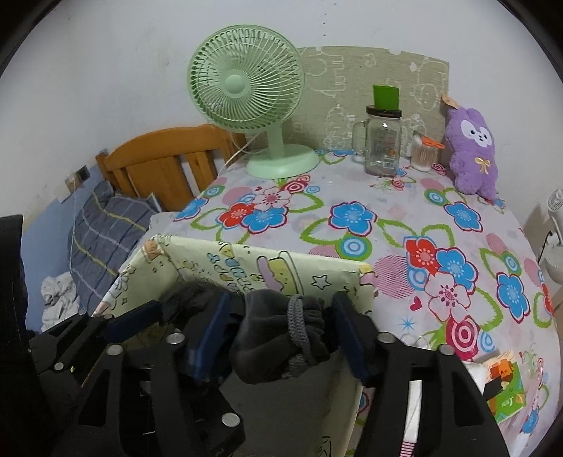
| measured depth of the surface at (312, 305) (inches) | 4.7 |
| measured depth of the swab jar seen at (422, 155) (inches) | 15.0 |
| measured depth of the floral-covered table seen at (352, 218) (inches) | 12.3 |
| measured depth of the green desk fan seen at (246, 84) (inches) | 10.9 |
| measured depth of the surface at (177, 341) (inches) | 2.8 |
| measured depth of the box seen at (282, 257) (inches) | 5.8 |
